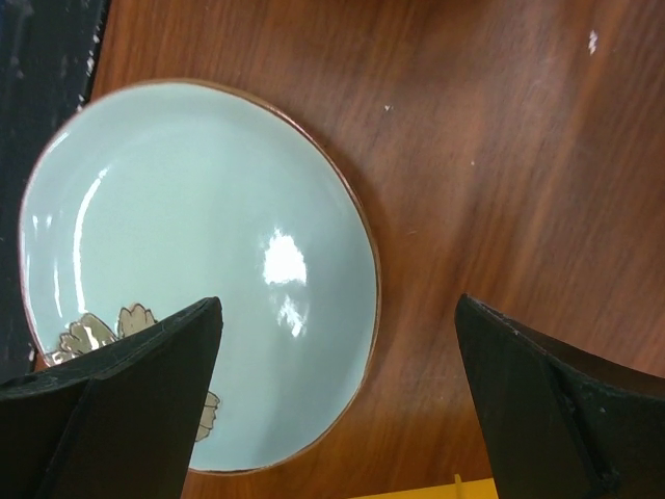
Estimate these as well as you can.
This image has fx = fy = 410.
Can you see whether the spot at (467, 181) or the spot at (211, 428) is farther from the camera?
spot at (211, 428)

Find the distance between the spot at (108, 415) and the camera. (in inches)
3.0

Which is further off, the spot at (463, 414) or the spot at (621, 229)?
spot at (463, 414)

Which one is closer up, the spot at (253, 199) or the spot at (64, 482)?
spot at (64, 482)

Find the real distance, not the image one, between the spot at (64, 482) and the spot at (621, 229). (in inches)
8.2

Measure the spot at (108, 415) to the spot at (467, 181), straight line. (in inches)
6.4

